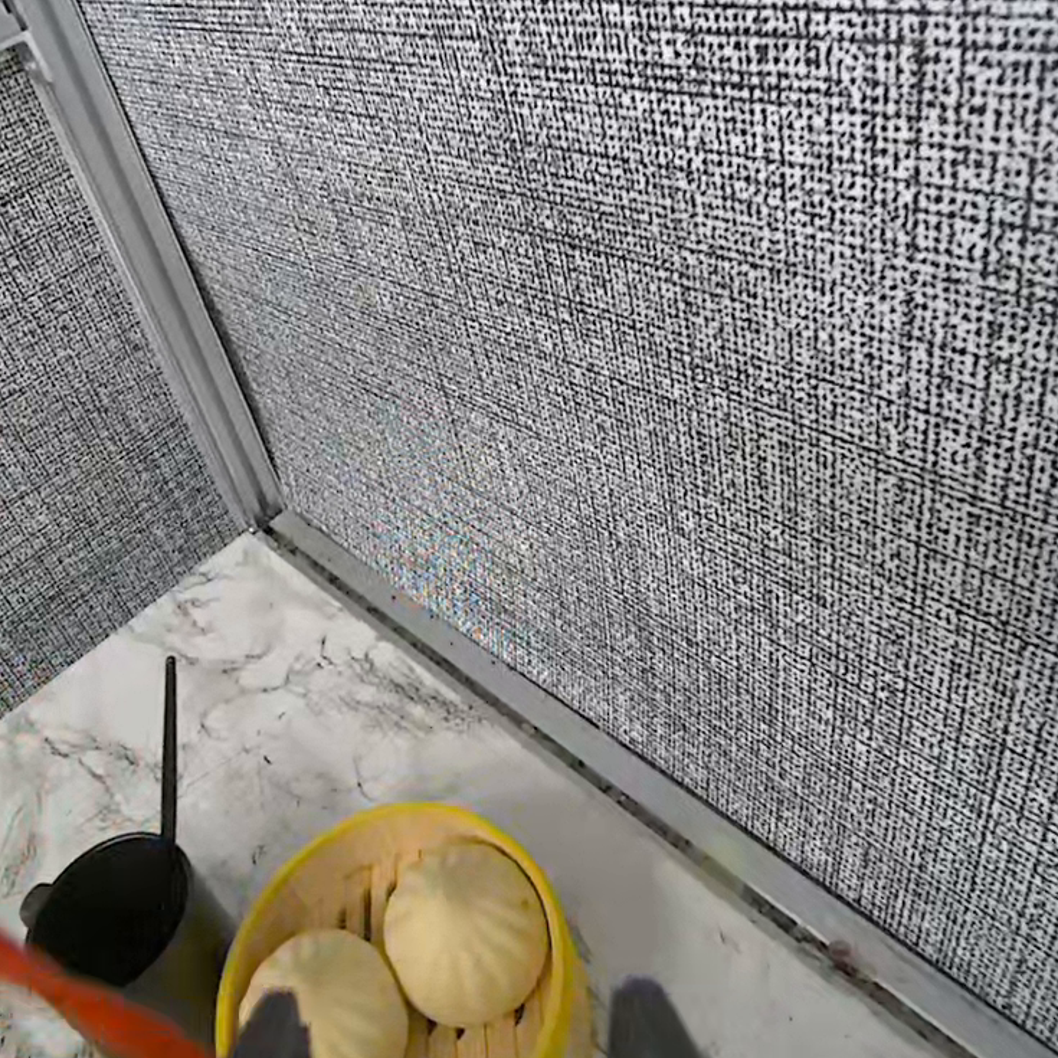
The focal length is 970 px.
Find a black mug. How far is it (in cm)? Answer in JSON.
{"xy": [133, 923], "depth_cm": 49.6}
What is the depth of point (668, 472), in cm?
40.7
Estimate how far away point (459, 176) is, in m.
0.416
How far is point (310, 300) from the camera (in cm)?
59.8
